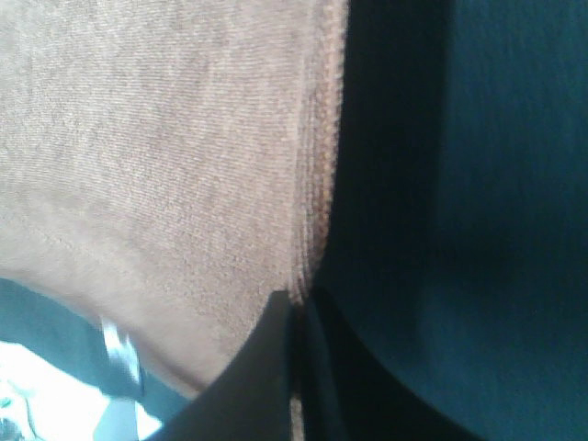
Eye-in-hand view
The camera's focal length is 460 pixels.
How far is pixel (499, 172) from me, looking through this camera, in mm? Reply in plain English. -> The z-distance from the camera to pixel (499, 172) is 113 millimetres.
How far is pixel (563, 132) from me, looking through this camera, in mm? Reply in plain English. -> The z-distance from the camera to pixel (563, 132) is 105 millimetres.
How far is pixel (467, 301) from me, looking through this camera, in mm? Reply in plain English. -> The z-distance from the camera to pixel (467, 301) is 125 millimetres.
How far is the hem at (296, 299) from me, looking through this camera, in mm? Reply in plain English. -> The z-distance from the camera to the hem at (296, 299) is 109 millimetres.
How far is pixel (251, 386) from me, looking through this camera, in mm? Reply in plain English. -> The z-distance from the camera to pixel (251, 386) is 74 millimetres.
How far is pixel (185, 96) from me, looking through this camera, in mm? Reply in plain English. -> The z-distance from the camera to pixel (185, 96) is 155 millimetres.
